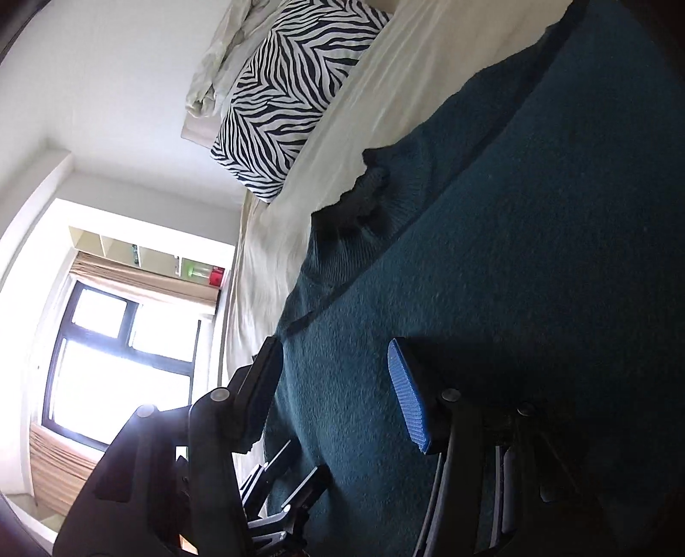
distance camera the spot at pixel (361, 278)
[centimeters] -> 19.4 cm.
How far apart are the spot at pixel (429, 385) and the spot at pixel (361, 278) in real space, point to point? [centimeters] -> 11.8 cm.
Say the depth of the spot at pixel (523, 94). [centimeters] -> 9.3 cm.
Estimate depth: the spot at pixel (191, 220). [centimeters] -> 201.7 cm.
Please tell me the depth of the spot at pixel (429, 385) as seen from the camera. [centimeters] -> 8.3 cm.
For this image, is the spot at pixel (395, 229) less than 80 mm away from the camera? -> No.
